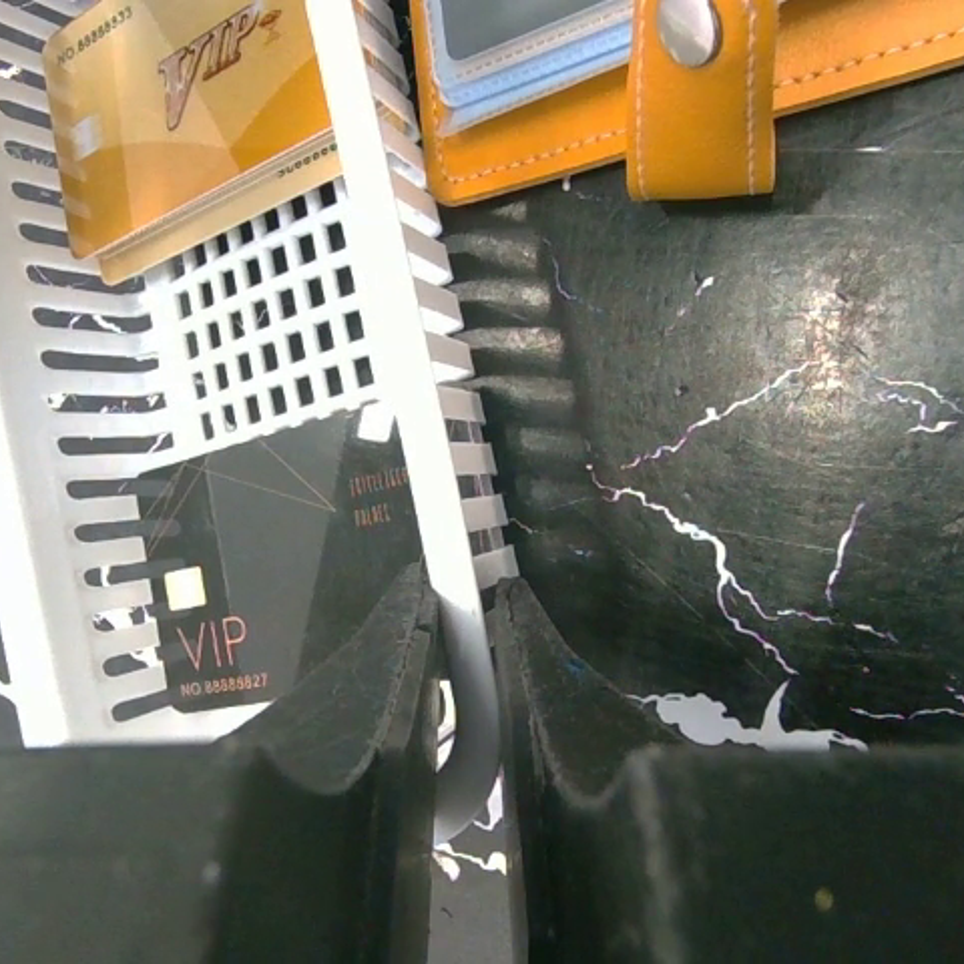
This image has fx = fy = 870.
Along where the gripper points, the separation between its tips and the basket at column 103, row 396 is 6.5 cm.
Projected onto the approach axis, the distance from the fingertips to the card holder at column 854, row 45 comes to 4.7 cm.
Relative to my fingers, the basket at column 103, row 396 is on my left.
The side of the gripper that the card holder at column 854, row 45 is on is the right.
